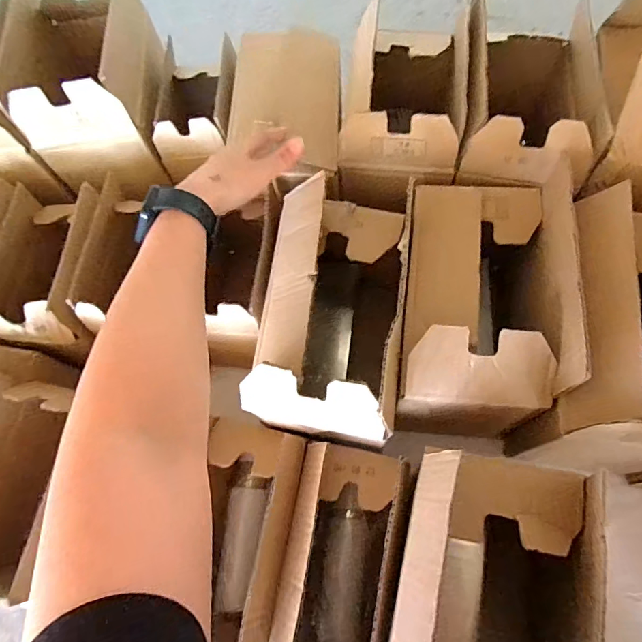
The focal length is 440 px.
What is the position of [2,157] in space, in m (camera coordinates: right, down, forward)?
(-0.385, -0.198, 0.569)

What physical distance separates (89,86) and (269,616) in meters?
0.556

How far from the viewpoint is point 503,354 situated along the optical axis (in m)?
0.358

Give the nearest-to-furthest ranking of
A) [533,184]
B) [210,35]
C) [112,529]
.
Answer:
[112,529] → [533,184] → [210,35]

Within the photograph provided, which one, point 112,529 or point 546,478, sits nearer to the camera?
point 112,529

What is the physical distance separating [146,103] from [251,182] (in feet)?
0.934

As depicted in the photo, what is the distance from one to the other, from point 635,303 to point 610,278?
0.113 ft

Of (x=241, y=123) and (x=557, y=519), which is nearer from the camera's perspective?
(x=557, y=519)

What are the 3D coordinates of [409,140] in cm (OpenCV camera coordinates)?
(9.2, -18.3, 45.1)

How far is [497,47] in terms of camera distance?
0.539 m

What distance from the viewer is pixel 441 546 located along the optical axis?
278 millimetres

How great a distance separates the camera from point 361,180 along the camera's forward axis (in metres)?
0.507

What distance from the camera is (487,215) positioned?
0.449 metres

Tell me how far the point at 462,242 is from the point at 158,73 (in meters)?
0.484

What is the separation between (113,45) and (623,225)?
0.569 metres

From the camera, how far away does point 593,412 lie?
32.9 centimetres

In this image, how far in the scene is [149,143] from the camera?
0.569 m

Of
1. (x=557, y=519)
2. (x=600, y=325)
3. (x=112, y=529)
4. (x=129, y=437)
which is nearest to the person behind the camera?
(x=112, y=529)

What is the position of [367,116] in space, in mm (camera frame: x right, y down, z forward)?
(48, -204, 446)

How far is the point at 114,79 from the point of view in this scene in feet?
1.685

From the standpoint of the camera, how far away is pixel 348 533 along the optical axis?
448mm

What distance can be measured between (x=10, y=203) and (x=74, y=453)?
42.4 centimetres

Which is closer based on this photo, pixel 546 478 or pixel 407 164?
pixel 546 478
